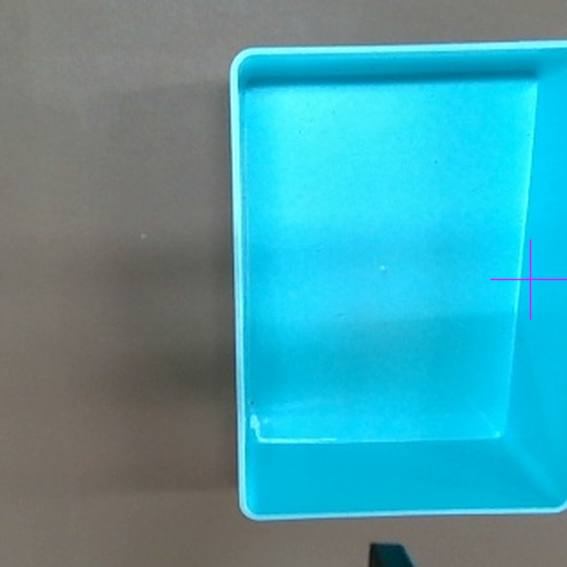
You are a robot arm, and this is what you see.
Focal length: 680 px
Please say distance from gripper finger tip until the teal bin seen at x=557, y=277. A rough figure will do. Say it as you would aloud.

Forty-two centimetres.

